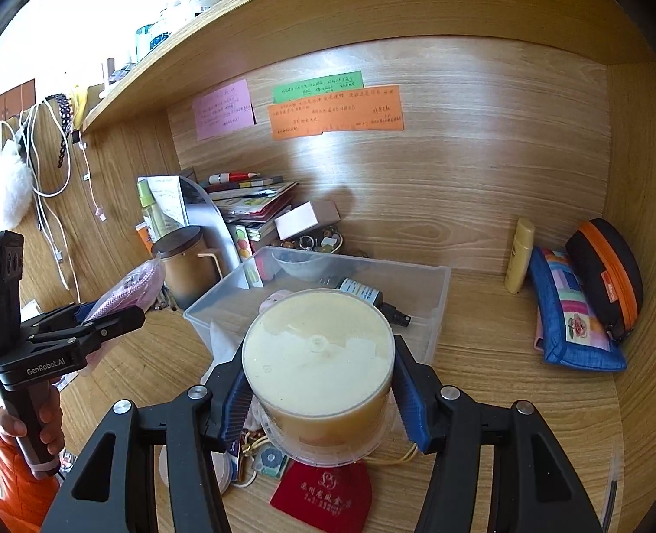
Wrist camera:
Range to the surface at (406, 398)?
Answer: about 7.7 cm
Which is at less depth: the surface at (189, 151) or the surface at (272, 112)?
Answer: the surface at (272, 112)
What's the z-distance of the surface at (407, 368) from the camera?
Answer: about 8.4 cm
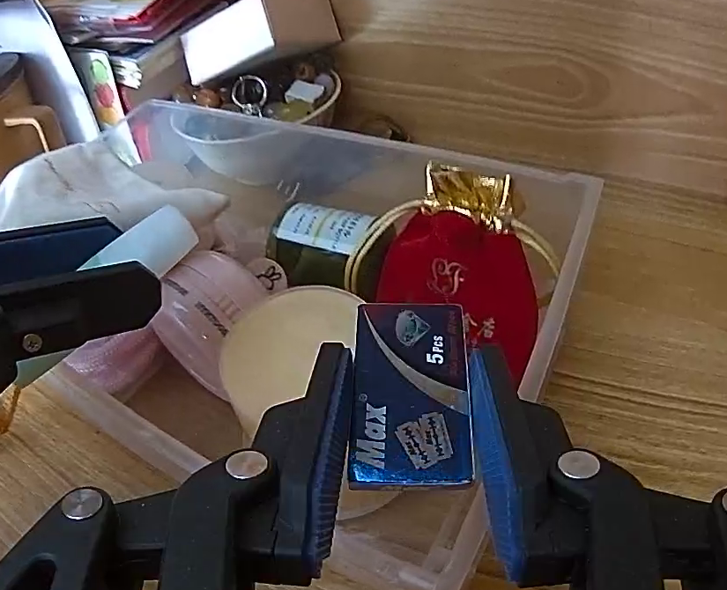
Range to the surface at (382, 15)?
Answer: about 30.7 cm
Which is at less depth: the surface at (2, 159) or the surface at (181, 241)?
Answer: the surface at (181, 241)
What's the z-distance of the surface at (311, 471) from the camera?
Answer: about 8.3 cm
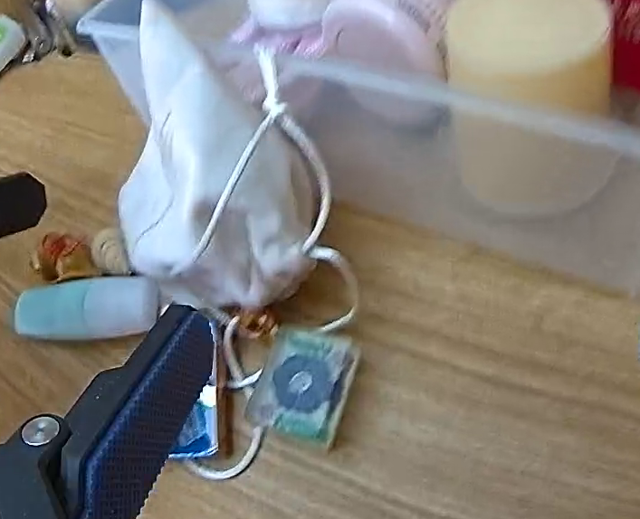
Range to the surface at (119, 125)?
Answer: about 29.1 cm
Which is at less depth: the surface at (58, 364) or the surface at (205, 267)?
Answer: the surface at (205, 267)
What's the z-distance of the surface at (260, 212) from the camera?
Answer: about 15.9 cm
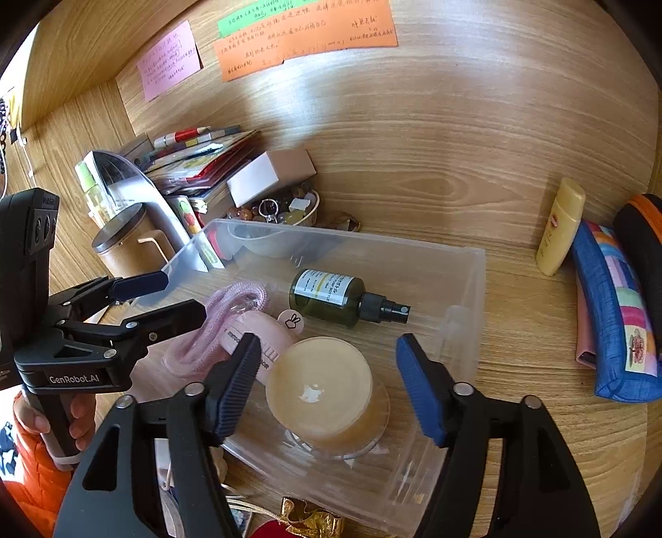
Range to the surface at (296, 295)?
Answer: about 19.9 cm
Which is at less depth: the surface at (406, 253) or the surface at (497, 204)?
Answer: the surface at (406, 253)
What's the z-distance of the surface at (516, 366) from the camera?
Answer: about 15.3 cm
